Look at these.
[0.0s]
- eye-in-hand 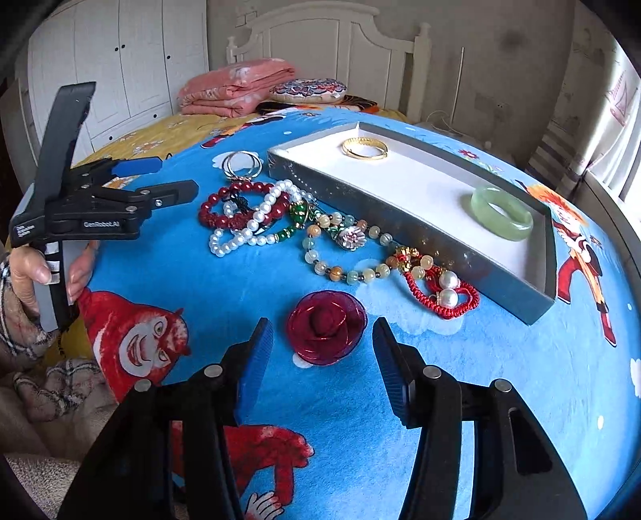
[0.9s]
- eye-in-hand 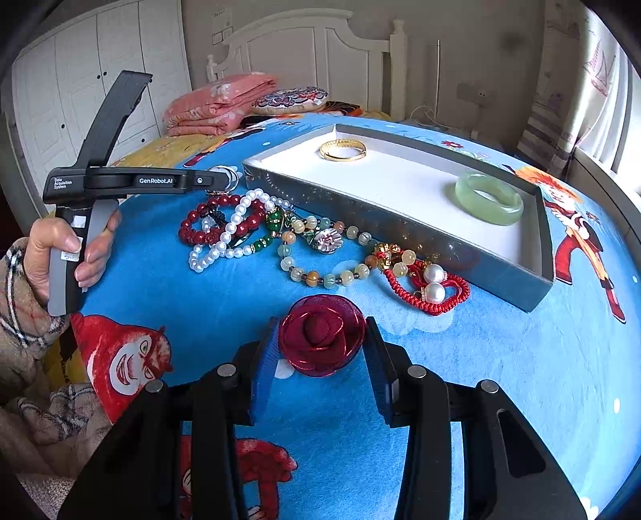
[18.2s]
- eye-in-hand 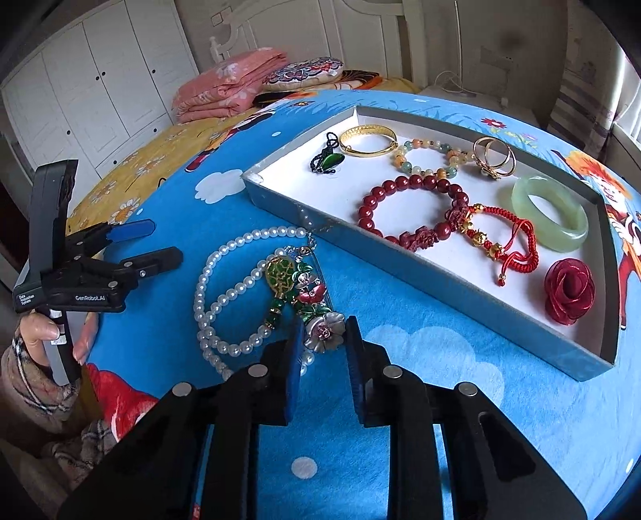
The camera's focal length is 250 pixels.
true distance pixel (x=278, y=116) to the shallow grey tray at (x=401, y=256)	36 cm
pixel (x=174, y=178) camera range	31 cm
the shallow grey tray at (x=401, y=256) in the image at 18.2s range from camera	12 cm
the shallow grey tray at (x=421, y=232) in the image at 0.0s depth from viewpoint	16 cm
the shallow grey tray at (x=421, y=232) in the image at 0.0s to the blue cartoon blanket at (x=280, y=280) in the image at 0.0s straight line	10 cm
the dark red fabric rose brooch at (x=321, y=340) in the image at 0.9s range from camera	11 cm
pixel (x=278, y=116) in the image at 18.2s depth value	36 cm
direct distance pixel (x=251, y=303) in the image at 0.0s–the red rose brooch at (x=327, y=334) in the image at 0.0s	6 cm
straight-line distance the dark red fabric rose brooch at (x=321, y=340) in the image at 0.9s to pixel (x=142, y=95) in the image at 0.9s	242 cm
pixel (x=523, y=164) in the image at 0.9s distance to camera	31 cm
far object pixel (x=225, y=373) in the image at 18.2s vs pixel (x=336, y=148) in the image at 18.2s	pixel (x=336, y=148) in the image at 18.2s
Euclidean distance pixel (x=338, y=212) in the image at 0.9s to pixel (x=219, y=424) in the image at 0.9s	17 cm
